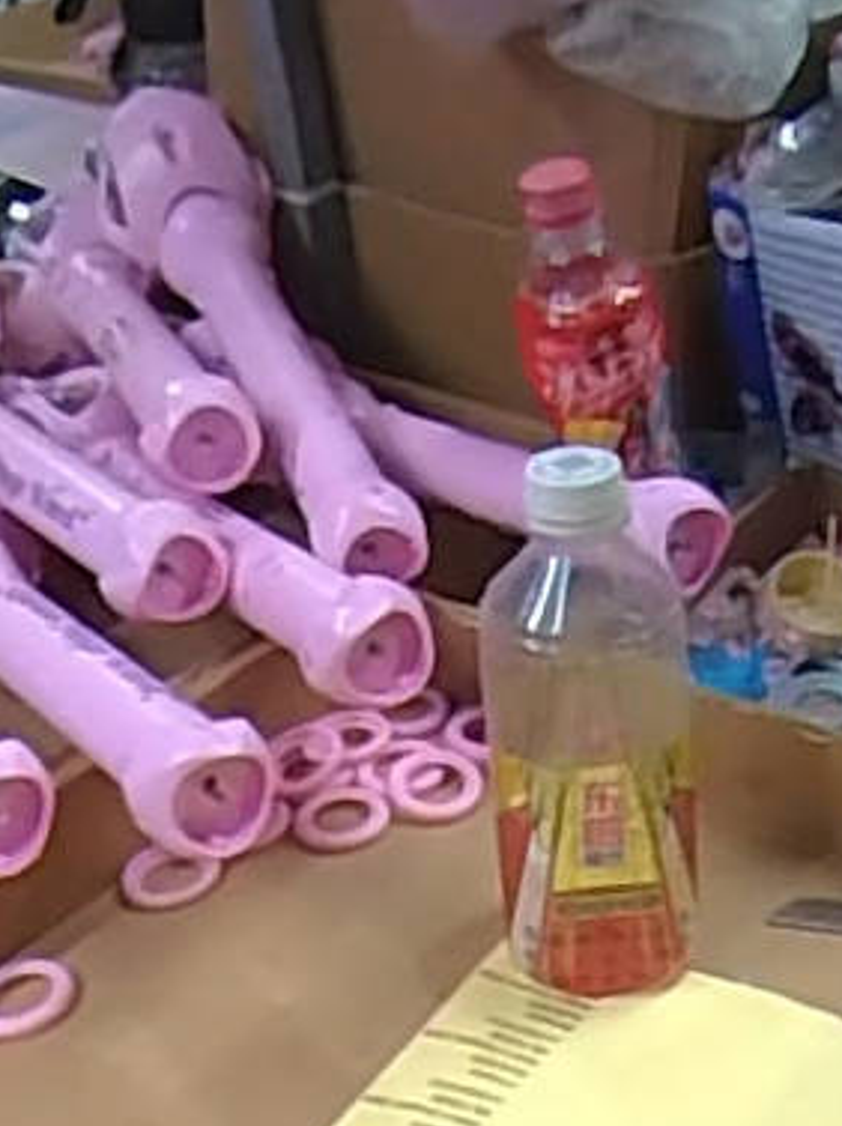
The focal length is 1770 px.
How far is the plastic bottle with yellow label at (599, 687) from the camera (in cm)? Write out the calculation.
Opposite edges: (564, 444), (612, 1000)
True span: about 18.3 cm
Span in pixels = sqrt((612 - 564)^2 + (1000 - 444)^2) = 558 px
Depth = focal length * true span / span in pixels = 1770 * 18.3 / 558 = 58.0 cm
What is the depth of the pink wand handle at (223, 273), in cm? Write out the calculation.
Opposite edges: (139, 89), (385, 578)
True span: about 25.4 cm
Span in pixels = sqrt((385 - 139)^2 + (578 - 89)^2) = 547 px
Depth = focal length * true span / span in pixels = 1770 * 25.4 / 547 = 82.2 cm
